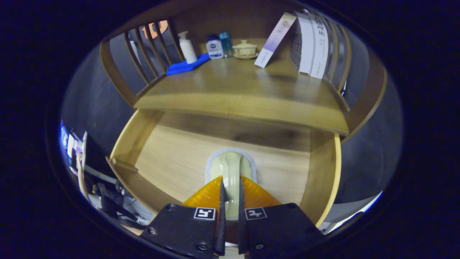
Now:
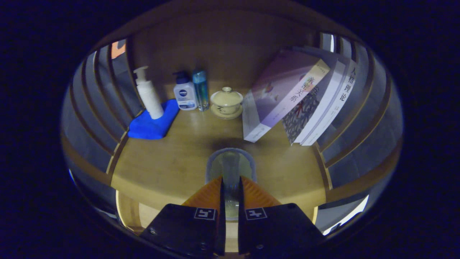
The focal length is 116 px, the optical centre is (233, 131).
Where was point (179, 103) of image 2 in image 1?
[209, 53]
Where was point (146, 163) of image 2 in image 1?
[174, 83]
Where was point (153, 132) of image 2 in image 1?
[186, 67]
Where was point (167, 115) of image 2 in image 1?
[199, 60]
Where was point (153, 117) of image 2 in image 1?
[188, 62]
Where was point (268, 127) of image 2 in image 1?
[270, 51]
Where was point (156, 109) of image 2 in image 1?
[191, 56]
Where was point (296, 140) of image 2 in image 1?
[301, 68]
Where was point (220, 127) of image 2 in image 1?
[239, 63]
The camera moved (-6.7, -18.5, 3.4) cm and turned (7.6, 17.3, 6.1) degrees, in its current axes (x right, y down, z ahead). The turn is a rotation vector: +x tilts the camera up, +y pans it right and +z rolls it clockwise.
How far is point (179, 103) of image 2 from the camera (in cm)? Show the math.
Match in image 1: (209, 53)
Lens distortion: too large to triangulate
Depth by eye ~ 29.7 cm
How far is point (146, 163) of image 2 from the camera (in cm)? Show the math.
Match in image 1: (174, 83)
Lens distortion: too large to triangulate
Depth by eye ~ 19.5 cm
